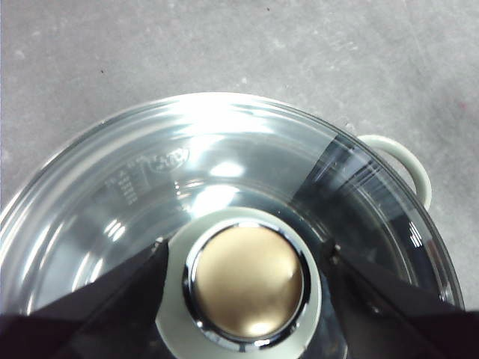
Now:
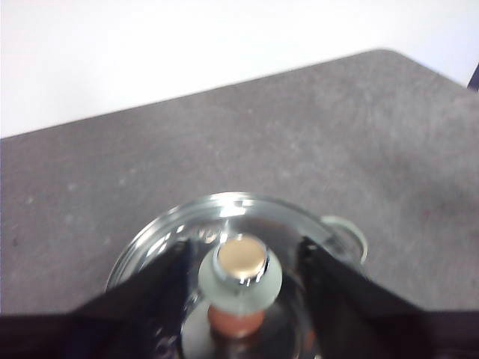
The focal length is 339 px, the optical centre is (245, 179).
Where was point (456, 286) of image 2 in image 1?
out of view
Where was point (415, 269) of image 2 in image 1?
[444, 186]
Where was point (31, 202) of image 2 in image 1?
out of view
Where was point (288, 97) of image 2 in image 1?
out of view
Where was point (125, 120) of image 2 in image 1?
out of view
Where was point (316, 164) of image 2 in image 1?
[320, 30]
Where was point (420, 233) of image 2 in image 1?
[453, 136]
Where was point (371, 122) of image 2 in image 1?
out of view
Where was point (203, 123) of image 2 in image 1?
out of view
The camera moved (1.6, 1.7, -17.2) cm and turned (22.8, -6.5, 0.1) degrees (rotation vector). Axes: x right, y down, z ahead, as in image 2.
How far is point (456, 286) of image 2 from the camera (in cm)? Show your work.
Match in image 1: out of view, so can't triangulate
Depth by eye ~ 47.0 cm
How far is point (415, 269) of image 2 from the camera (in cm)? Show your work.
Match in image 1: (444, 186)
Lens distortion: small
Without the rotation = (444, 186) rotated by (-22.8, 6.5, -0.1) degrees = (524, 336)
Shift in x = 524 - 415 = 109 px
Pixels from centre = 524 - 245 = 279 px
Depth = (focal length * move right - pixels from centre * move ahead) / shift = (339 * 1.6 - 279 * (-17.2)) / 109 = (542.4 - (-4798.8)) / 109 = 5341.2 / 109 = 49.0 cm
